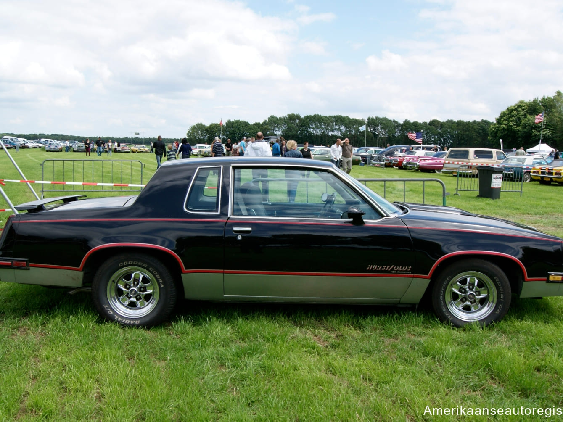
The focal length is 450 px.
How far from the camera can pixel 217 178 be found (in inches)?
163

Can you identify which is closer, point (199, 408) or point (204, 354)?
point (199, 408)

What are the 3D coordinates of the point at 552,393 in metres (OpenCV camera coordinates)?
(1.84, 1.24, 3.04)

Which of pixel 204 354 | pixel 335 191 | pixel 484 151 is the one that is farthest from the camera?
pixel 484 151

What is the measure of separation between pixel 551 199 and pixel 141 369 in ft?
46.8

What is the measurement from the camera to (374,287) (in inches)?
156

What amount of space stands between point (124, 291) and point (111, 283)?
0.13 metres

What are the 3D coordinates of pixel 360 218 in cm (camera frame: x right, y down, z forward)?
(69, 6, 393)

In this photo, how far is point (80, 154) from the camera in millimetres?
49915

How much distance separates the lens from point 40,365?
3292 mm

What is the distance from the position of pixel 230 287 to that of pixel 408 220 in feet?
5.59

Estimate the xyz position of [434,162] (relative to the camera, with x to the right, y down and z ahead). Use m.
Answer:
(9.55, -3.03, 28.01)

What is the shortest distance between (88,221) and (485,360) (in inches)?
137

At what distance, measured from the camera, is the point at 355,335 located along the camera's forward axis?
3865 mm

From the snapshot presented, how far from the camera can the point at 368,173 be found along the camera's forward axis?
26560 millimetres

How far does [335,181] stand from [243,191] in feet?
2.83

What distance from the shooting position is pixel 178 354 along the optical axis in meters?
3.47

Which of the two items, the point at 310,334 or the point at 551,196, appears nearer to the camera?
the point at 310,334

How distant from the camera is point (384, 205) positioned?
427 centimetres

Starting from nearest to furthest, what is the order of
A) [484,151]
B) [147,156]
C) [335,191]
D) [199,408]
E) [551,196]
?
[199,408]
[335,191]
[551,196]
[484,151]
[147,156]

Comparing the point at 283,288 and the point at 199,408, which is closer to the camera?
the point at 199,408

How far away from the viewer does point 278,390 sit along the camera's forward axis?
3.02 meters

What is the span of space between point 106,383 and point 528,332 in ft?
11.4
